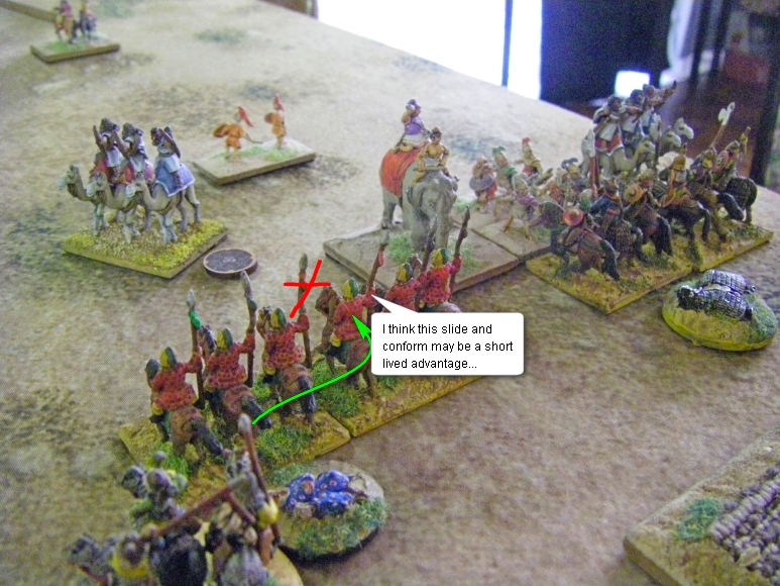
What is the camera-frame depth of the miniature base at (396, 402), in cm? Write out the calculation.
Opposite edges: (318, 362), (479, 378)
Physical span across the line of sight: about 3.9 cm
Apparent span = sqrt((479 - 318)^2 + (378 - 362)^2) = 162 px
Focal length: about 860 px
Depth = focal length * physical span / apparent span = 860 * 3.9 / 162 = 20.7 cm
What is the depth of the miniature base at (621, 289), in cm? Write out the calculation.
Opposite edges: (525, 266), (692, 269)
Physical span across the line of sight: about 5.0 cm
Apparent span = sqrt((692 - 525)^2 + (269 - 266)^2) = 167 px
Depth = focal length * physical span / apparent span = 860 * 5.0 / 167 = 25.7 cm
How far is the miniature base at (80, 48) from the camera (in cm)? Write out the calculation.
Opposite edges: (35, 56), (115, 41)
Physical span across the line of sight: about 4.2 cm
Apparent span = sqrt((115 - 35)^2 + (56 - 41)^2) = 81 px
Depth = focal length * physical span / apparent span = 860 * 4.2 / 81 = 44.6 cm
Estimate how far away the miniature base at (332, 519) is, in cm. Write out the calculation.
Opposite edges: (279, 505), (388, 506)
Physical span across the line of sight: about 2.1 cm
Apparent span = sqrt((388 - 279)^2 + (506 - 505)^2) = 109 px
Depth = focal length * physical span / apparent span = 860 * 2.1 / 109 = 16.6 cm
